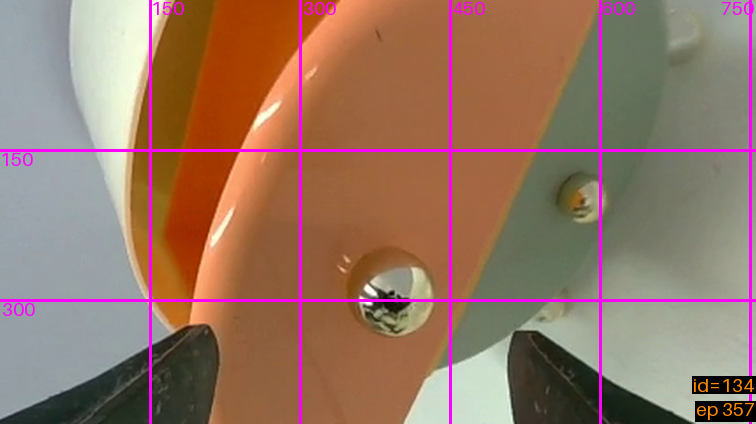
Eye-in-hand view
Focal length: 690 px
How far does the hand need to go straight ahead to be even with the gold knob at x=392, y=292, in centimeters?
Along the gripper's pointing direction, the gold knob at x=392, y=292 lies ahead of the fingertips by 3.0 centimeters.
